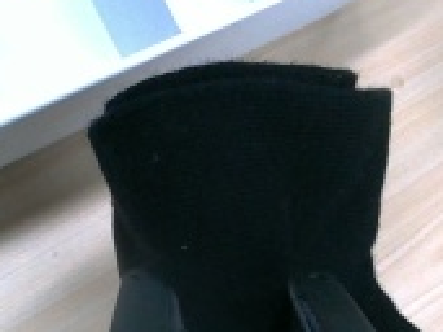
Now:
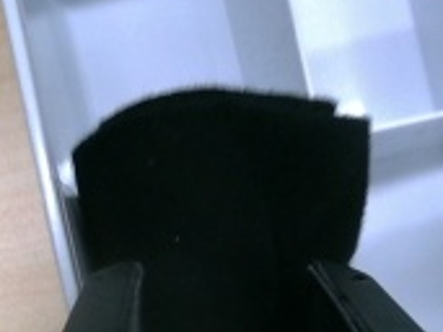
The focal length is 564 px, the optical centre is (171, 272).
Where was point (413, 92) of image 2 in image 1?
out of view
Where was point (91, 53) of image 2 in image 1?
out of view
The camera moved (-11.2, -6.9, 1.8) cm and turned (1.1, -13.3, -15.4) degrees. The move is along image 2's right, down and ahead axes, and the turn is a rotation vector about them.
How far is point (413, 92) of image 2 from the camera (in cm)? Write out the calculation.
Match in image 1: out of view, so can't triangulate
Depth ≈ 18.9 cm
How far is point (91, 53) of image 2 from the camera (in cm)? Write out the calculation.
Match in image 1: out of view, so can't triangulate
Depth ≈ 18.3 cm
